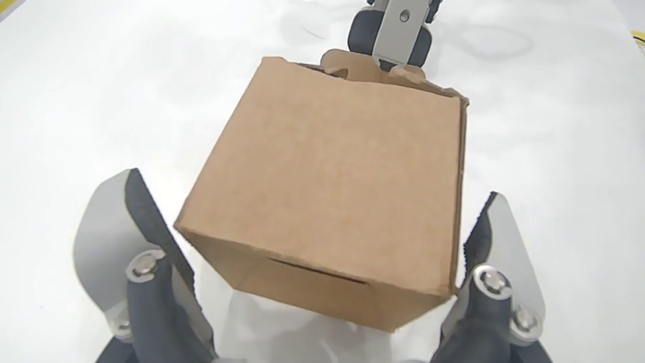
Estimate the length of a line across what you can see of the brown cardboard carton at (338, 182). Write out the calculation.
Actual span ≈ 8.1 cm
Endpoints: (213, 148), (458, 215)
Span in the image = √((458 - 213)² + (215 - 148)²) = 254 px
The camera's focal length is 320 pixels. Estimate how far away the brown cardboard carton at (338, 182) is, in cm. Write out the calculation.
Distance = focal length × actual span / span in the image = 320 × 8.1 / 254 = 10.2 cm
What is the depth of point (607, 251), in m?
0.171
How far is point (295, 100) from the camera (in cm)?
12.0
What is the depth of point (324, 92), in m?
0.123
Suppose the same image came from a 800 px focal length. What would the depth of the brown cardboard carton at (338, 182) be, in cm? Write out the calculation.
Distance = focal length × actual span / span in the image = 800 × 8.1 / 254 = 25.5 cm
